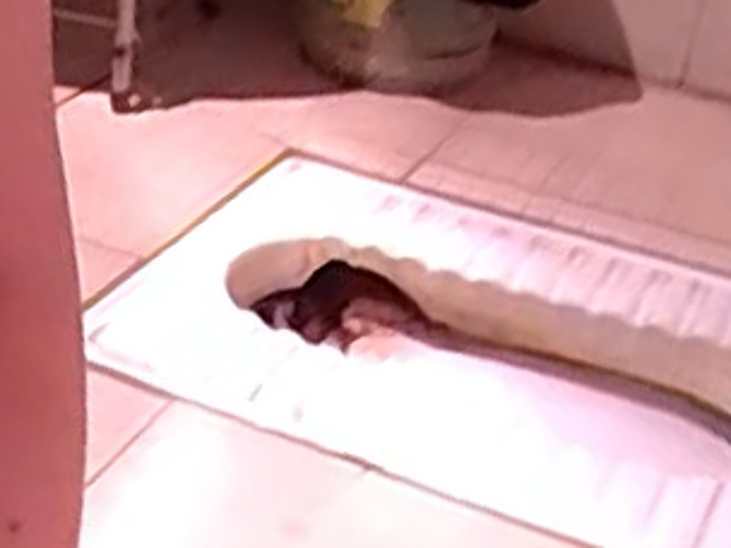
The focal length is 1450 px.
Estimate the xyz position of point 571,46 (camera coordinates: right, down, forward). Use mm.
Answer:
(201, -223, 1430)

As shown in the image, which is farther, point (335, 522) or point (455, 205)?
point (455, 205)

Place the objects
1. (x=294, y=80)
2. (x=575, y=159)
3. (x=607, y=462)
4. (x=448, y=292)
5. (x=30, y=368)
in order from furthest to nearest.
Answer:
(x=294, y=80) > (x=575, y=159) > (x=448, y=292) > (x=607, y=462) > (x=30, y=368)

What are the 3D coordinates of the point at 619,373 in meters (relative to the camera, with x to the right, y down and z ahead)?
(0.180, 0.071, 1.033)

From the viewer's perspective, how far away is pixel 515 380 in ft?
3.38

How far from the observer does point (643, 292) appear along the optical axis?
41.83 inches

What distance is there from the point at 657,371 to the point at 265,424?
0.32 m

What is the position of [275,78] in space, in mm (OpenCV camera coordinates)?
(-86, -187, 1382)

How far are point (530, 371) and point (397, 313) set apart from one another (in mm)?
112

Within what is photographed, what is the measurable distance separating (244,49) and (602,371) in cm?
53.5

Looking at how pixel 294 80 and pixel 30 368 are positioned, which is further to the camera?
pixel 294 80

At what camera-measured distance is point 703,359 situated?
1016 millimetres

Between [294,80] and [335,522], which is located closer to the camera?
[335,522]

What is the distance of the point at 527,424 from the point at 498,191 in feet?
0.93

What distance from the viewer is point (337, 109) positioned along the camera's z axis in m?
1.27

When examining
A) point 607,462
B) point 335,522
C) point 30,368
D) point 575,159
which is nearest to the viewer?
point 30,368

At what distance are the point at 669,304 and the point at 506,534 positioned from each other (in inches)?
12.57

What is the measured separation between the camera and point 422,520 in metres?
0.80

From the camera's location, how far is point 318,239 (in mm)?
1085

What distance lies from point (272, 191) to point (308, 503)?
413 mm

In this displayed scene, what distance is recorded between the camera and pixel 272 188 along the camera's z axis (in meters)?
1.17

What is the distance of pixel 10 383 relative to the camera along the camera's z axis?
33.7cm

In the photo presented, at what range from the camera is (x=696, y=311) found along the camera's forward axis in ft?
3.44
